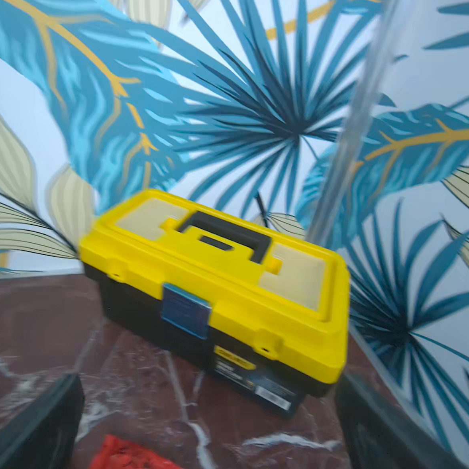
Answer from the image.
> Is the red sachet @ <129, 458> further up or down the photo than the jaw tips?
down
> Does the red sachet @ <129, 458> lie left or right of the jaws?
left
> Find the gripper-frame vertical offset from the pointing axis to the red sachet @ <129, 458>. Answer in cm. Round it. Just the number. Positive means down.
26
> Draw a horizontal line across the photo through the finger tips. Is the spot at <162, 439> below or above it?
below
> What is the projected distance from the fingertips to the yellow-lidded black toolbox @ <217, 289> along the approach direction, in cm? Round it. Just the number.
18
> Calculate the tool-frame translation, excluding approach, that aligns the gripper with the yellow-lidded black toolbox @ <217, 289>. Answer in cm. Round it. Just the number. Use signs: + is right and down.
1, 10
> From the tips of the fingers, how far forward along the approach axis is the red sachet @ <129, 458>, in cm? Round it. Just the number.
10
